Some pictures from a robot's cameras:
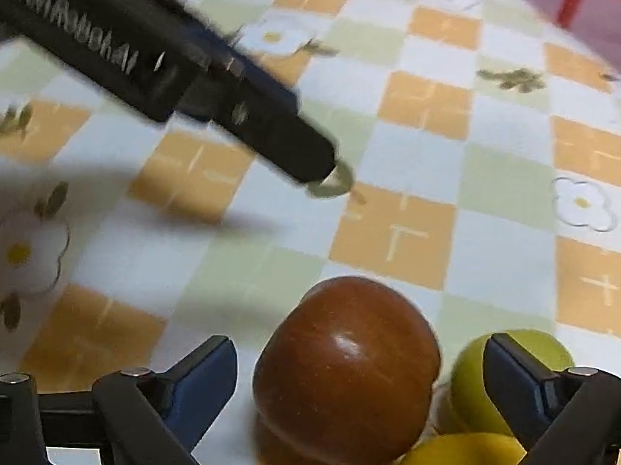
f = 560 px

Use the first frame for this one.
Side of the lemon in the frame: right.
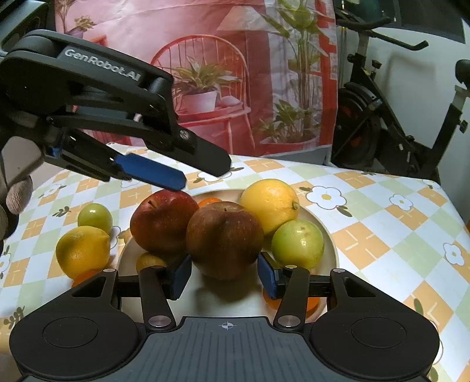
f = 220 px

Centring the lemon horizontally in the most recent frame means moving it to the right.
